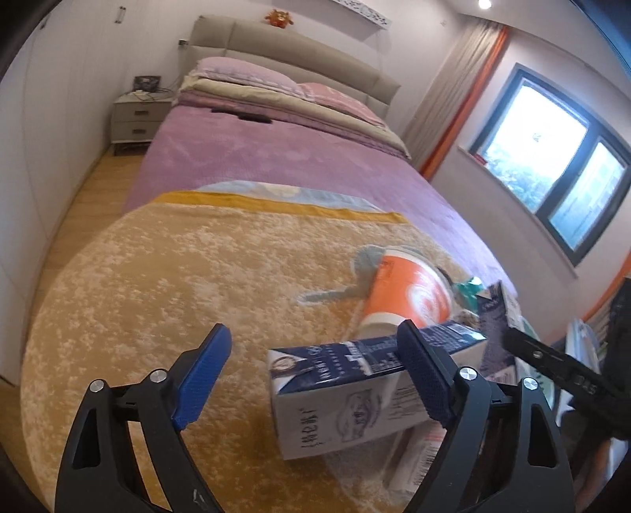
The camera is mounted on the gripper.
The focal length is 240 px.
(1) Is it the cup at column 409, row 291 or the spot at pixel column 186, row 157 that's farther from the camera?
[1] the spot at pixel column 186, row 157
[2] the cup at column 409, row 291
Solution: [1]
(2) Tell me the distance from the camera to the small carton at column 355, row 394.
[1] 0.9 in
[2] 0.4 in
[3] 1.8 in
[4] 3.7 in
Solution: [4]
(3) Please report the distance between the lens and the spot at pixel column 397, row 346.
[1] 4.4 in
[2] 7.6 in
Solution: [1]
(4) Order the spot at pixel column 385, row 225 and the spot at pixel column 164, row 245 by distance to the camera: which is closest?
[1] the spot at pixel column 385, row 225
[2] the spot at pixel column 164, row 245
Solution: [2]
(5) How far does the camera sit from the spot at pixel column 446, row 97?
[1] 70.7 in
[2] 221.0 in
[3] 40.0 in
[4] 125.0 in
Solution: [1]
